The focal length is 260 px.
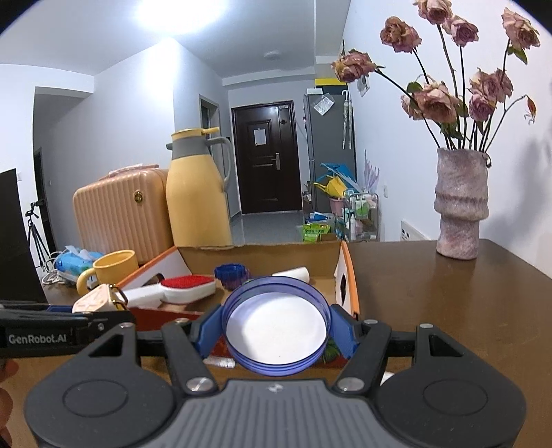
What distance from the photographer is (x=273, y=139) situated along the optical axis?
4.335 m

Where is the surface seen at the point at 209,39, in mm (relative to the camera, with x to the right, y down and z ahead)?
(-853, -2660, 2363)

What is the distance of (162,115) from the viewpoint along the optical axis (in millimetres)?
2408

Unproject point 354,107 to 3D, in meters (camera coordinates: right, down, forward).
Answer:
(0.856, -1.573, 2.458)

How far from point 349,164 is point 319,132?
52.3 centimetres

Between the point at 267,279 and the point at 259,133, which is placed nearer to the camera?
the point at 267,279

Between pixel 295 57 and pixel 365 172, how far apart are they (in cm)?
247.9

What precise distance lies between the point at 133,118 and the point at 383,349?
334.5 cm

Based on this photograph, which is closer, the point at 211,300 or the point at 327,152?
the point at 211,300

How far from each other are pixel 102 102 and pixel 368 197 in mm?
3415

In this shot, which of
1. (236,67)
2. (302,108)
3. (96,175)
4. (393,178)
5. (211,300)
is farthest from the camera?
(302,108)

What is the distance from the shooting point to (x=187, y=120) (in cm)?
275.7

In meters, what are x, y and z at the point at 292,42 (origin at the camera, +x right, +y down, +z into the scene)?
(0.210, -2.853, 2.695)

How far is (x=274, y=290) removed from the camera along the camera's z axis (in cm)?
15.7

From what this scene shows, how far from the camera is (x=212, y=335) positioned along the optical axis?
111mm

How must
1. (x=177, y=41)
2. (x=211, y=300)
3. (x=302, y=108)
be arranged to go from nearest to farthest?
(x=211, y=300) → (x=177, y=41) → (x=302, y=108)

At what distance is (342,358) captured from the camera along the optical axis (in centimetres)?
24.1

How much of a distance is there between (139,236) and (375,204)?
178.3 centimetres

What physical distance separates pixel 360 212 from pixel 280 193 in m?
2.867

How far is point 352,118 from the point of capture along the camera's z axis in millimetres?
2611

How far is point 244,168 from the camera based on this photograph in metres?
4.569

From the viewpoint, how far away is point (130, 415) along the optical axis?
3.9cm
